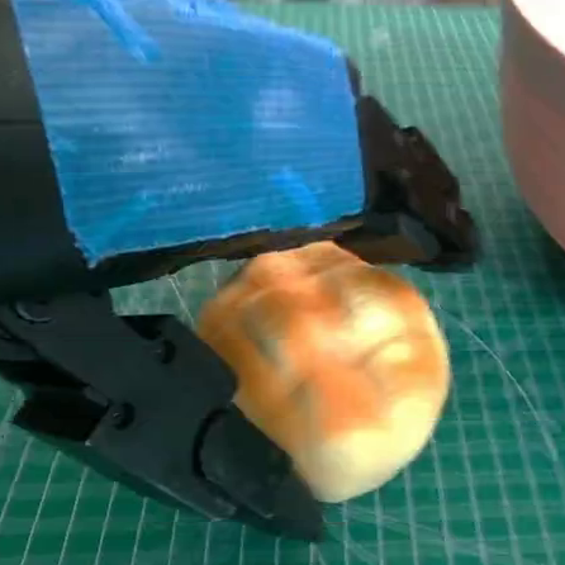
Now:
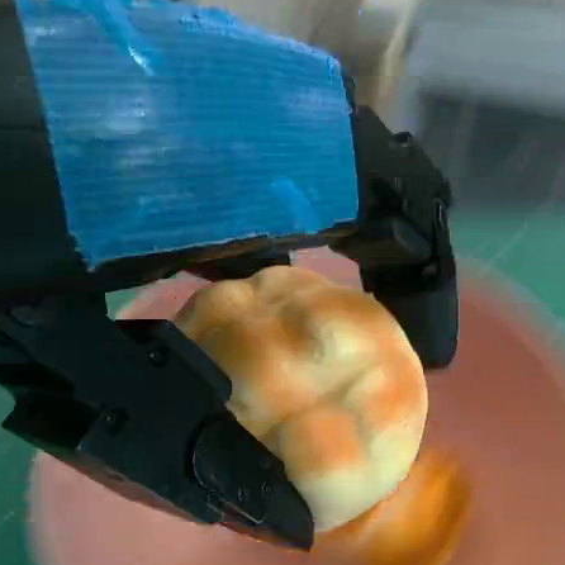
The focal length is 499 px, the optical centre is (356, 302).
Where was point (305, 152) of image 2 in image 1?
moved
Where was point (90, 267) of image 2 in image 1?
on the gripper
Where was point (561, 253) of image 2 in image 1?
out of view
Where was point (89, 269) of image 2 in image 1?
on the gripper
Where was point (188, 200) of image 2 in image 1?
on the gripper
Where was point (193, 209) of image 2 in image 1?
on the gripper
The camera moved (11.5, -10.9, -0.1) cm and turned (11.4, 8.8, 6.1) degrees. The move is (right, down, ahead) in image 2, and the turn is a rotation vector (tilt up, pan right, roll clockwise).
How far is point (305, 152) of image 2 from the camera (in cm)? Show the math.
In image 1: it moved, so can't triangulate
Estimated depth: about 7.6 cm
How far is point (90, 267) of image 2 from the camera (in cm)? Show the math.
In image 1: it moves with the camera, so can't triangulate
Estimated depth: about 5.8 cm
